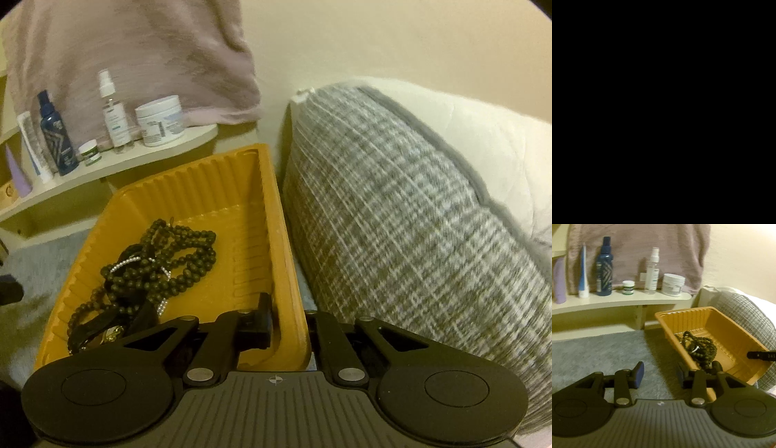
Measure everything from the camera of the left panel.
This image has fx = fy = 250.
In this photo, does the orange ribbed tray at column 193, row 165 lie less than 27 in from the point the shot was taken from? Yes
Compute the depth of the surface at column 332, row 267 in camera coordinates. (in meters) 0.189
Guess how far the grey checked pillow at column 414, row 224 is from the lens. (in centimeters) 13.8
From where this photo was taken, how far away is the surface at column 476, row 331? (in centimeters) 9.4
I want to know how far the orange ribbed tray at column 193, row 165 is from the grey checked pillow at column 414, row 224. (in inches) 9.5
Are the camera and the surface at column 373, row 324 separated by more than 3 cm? Yes
